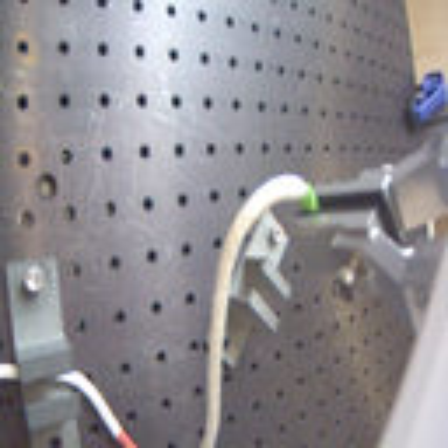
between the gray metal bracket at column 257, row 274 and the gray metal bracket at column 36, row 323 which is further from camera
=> gray metal bracket at column 257, row 274
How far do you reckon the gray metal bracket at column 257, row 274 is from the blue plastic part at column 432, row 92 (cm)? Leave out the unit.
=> 35.3
